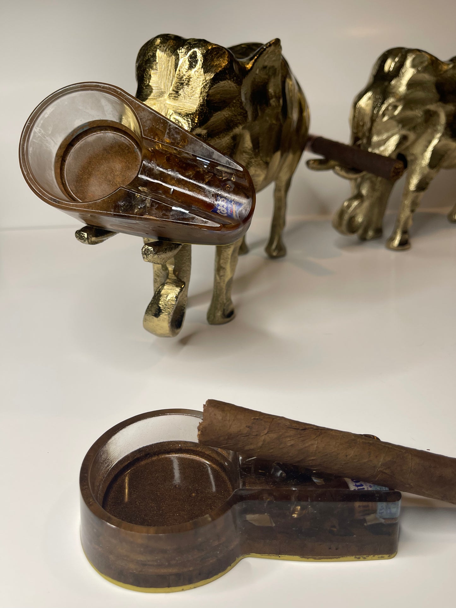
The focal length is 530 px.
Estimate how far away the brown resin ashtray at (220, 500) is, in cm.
25.2
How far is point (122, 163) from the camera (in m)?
0.34
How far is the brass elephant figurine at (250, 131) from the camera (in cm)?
37.0
